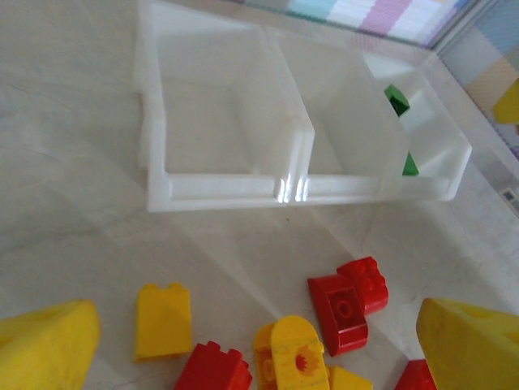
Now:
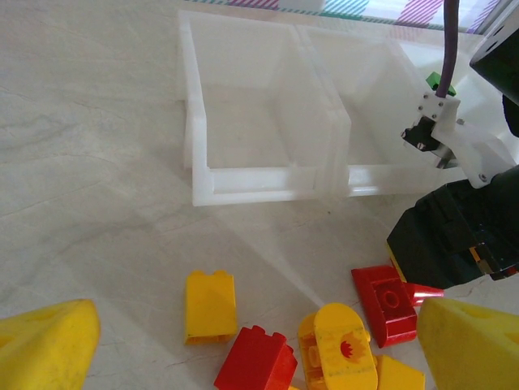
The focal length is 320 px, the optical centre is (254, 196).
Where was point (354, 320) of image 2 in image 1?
[310, 332]
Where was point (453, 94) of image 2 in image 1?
[407, 107]
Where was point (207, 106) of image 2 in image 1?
[166, 101]
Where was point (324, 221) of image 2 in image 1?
[283, 228]
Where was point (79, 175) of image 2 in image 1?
[15, 172]
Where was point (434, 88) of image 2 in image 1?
[391, 100]
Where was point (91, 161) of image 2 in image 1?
[30, 156]
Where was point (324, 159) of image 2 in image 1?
[286, 168]
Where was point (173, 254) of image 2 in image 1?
[123, 263]
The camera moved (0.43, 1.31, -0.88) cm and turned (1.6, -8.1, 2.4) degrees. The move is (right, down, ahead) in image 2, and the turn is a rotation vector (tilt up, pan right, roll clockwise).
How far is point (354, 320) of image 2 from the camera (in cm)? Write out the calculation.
Match in image 1: (310, 332)
Lens distortion: small
With the camera's turn undone = (310, 332) rotated by (-1.6, 8.1, -2.4) degrees = (365, 344)
Disparity in y = 344 - 320 = 24 px
Pixels from centre = 344 - 196 = 148 px
Depth = (focal length * move down - pixels from centre * move ahead) / disparity = (320 * 1.31 - 148 * (-0.88)) / 24 = (419.2 - (-130.24)) / 24 = 549.44 / 24 = 22.9 cm
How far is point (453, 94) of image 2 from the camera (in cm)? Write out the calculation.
Match in image 1: (407, 107)
Lens distortion: small
With the camera's turn undone = (407, 107) rotated by (-1.6, 8.1, -2.4) degrees = (461, 102)
Disparity in x = 461 - 453 = 8 px, too small to triangulate
Estimated depth ~ 38.9 cm
